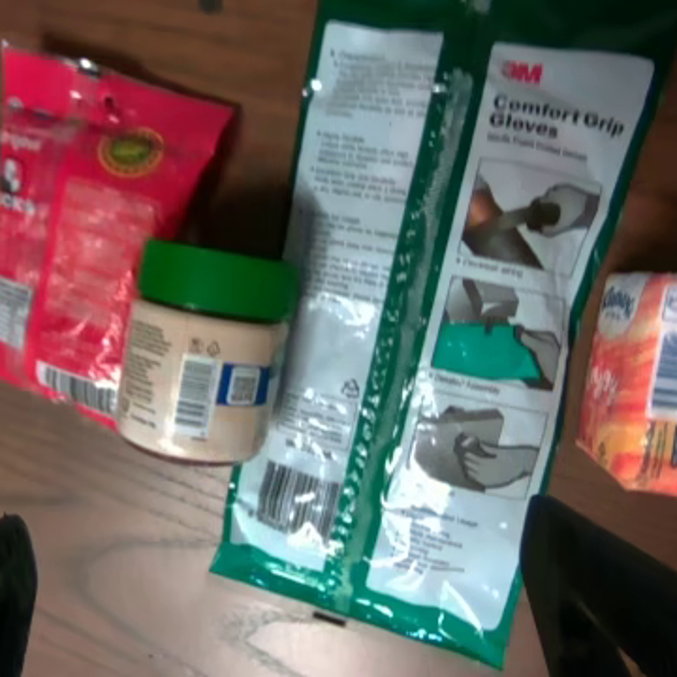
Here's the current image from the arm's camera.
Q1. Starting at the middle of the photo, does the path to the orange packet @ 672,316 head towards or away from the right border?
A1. towards

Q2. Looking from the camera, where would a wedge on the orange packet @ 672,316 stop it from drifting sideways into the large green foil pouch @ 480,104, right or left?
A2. left

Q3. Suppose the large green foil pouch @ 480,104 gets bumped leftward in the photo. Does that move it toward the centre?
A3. yes

